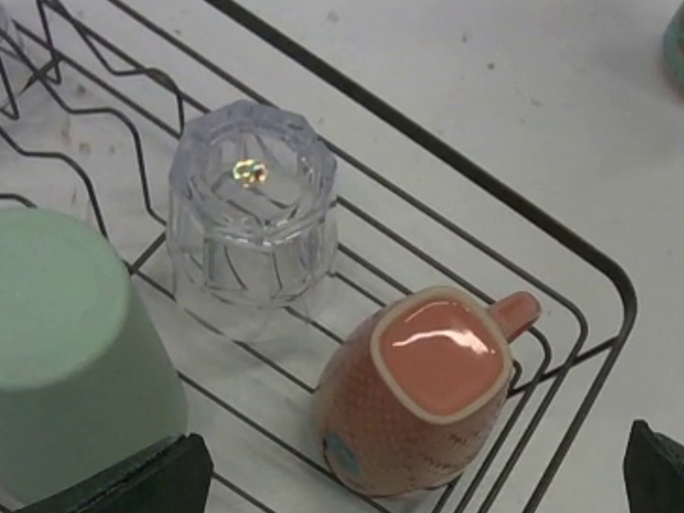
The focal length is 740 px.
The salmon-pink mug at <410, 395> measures 2.6 inches across.
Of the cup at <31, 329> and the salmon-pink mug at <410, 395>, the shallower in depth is the cup.
